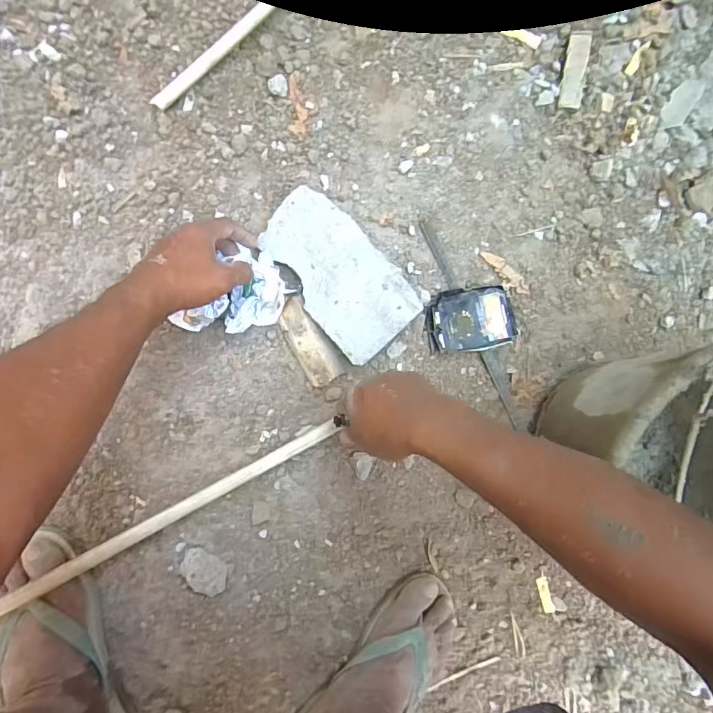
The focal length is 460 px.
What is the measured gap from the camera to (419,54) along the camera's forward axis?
603 mm

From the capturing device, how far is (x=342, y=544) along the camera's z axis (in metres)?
0.57

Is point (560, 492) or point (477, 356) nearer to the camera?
point (560, 492)

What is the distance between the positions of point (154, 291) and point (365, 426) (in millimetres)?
220

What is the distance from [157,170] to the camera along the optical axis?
0.54m

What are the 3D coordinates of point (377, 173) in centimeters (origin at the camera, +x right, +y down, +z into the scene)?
(2.8, -23.6, 59.2)

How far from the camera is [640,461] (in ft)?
2.10

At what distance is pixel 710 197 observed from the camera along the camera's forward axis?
641 millimetres

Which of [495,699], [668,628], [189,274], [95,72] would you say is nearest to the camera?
[668,628]

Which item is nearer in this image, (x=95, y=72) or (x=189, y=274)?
(x=189, y=274)

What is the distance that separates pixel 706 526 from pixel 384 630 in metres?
0.41

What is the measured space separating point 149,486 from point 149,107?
1.483 feet

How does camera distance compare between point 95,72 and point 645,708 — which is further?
point 645,708

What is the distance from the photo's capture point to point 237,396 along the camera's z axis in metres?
0.56

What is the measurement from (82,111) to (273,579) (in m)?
0.60

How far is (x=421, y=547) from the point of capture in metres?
0.58

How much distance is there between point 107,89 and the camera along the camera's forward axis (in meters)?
0.54

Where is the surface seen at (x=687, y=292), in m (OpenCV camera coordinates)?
(0.481, -0.093, 0.666)

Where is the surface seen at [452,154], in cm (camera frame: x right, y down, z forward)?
(12.7, -26.8, 60.6)

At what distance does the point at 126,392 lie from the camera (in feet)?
1.75

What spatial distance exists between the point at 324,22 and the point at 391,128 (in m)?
0.16

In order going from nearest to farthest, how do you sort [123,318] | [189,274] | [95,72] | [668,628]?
[668,628] → [123,318] → [189,274] → [95,72]

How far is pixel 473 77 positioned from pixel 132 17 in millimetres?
433
